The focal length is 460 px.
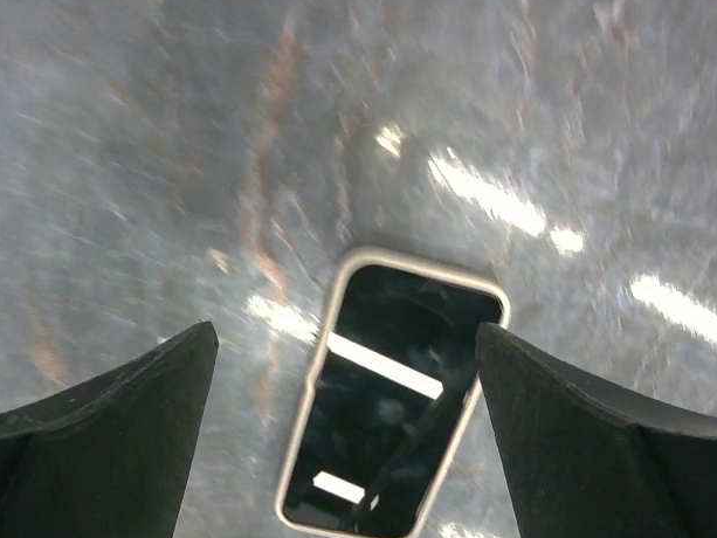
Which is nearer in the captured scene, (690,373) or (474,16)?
(474,16)

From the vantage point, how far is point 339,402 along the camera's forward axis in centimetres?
20.9

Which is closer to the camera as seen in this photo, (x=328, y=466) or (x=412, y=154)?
(x=412, y=154)

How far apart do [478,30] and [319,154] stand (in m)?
0.075

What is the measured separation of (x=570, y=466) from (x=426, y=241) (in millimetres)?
120

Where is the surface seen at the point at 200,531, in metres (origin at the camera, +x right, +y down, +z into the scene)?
(-0.085, 0.142, 0.244)

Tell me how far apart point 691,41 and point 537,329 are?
5.05 inches

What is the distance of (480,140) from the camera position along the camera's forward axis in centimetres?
18.3

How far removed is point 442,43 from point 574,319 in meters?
0.134

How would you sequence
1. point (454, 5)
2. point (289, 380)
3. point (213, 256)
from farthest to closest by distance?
point (289, 380), point (213, 256), point (454, 5)

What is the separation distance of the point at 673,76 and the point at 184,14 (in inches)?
7.37

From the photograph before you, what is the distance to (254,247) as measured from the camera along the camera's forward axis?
0.193 m

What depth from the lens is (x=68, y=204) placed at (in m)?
0.184

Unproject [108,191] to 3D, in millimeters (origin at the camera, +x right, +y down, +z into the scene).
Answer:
(-102, -32, 183)

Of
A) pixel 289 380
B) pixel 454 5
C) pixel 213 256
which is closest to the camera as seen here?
pixel 454 5

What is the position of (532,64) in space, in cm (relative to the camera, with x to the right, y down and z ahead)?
(6.7, -7.8, 17.5)

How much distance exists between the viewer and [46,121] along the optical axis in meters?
0.173

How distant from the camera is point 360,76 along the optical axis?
173mm

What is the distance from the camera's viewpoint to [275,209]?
0.618 feet

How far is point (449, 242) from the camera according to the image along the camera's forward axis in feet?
0.644

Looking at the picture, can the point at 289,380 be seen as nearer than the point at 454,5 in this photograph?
No

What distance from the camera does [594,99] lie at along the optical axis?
180mm

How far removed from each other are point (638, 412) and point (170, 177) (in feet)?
0.567
